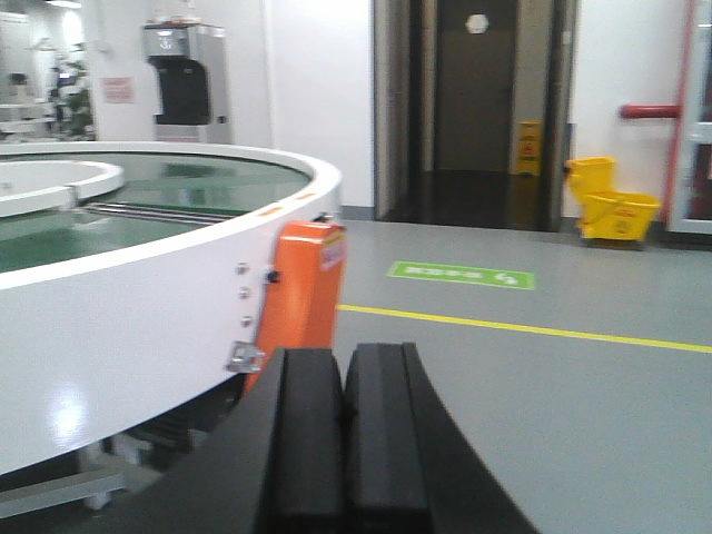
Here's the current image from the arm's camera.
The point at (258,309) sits 914 millimetres from the camera.
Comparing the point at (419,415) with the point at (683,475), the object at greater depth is the point at (683,475).
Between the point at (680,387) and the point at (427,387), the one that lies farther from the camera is the point at (680,387).
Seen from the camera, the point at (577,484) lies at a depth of 1484 millimetres.
